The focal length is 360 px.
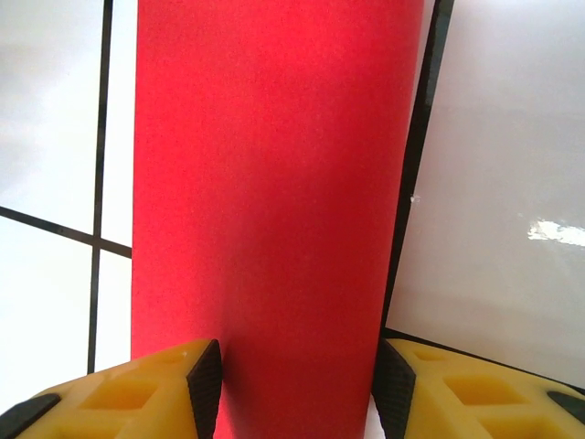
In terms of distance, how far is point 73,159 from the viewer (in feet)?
0.415

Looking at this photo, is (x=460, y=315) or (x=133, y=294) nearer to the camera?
(x=460, y=315)

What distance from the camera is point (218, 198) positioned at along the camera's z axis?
0.092 metres

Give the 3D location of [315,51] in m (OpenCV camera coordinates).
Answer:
(0.005, -0.035, 0.073)

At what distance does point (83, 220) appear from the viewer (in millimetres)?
128

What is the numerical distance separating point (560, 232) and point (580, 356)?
1.04 inches

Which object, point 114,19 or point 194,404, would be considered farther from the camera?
point 114,19

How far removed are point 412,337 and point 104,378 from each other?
0.068 m

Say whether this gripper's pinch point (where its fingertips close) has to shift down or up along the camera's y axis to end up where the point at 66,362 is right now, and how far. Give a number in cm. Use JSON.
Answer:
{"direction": "down", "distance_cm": 2.1}

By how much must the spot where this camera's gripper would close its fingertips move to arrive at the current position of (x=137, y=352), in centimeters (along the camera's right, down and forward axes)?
(-5.4, 0.9, 2.8)

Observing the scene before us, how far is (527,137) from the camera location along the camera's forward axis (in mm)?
74

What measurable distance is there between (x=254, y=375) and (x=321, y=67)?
0.242ft

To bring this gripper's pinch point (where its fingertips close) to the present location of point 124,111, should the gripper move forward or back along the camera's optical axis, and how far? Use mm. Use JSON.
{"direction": "forward", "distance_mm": 22}

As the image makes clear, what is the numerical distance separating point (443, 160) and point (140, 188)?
0.278ft

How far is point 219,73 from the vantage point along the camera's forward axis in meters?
0.087

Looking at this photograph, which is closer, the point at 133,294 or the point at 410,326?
the point at 410,326

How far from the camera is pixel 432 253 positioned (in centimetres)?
8.4

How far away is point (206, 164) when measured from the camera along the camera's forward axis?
0.093 m

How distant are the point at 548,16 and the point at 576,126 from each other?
2.2 cm

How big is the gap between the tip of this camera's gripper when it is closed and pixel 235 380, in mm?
19

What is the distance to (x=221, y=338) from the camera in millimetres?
96

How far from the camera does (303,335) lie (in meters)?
0.083

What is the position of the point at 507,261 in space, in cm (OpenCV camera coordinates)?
(4.7, 0.8, 7.8)

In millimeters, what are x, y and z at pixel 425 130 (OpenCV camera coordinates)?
(30, -21, 82)

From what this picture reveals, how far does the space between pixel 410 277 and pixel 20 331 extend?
0.161m
